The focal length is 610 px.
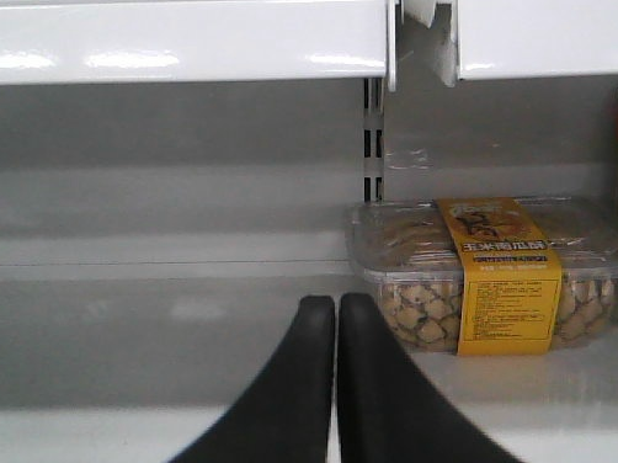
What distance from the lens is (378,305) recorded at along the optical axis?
1.623 ft

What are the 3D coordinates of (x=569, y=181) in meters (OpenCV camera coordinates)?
(0.252, -0.048, 0.581)

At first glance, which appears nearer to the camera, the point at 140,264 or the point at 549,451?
the point at 549,451

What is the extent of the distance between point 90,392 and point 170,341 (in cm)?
8.0

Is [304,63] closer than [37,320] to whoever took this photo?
Yes

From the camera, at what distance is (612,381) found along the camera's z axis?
0.460 metres

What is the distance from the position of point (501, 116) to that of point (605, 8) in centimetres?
39.5

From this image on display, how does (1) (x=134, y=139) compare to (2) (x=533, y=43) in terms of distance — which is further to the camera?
(1) (x=134, y=139)

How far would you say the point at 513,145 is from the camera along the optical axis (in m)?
0.573

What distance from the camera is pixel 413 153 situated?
58.3 centimetres

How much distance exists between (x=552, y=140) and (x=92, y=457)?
464mm

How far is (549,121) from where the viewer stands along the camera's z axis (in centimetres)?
56.1

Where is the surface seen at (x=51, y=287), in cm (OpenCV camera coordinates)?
(-26.7, 5.7, 65.4)

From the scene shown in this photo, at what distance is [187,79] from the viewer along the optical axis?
21.4cm

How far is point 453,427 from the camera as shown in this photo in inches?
2.95

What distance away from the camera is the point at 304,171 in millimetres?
600

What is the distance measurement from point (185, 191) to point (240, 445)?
1.850 ft

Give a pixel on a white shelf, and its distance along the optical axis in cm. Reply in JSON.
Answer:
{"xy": [126, 336], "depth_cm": 56.3}
